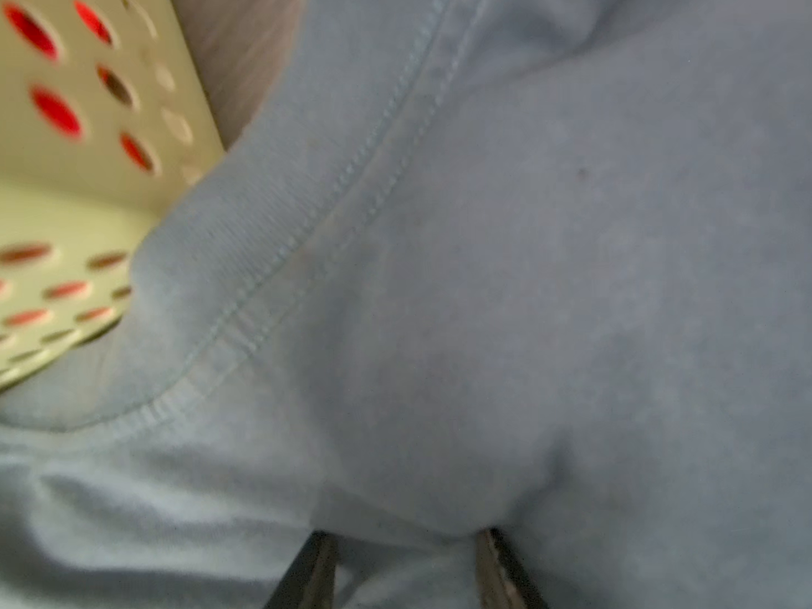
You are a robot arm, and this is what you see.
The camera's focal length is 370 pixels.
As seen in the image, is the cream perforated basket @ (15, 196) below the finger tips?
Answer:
No
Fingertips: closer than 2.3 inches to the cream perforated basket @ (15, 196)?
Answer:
No
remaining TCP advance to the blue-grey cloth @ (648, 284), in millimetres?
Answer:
13 millimetres
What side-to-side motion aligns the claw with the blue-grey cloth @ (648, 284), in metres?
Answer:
0.052 metres right
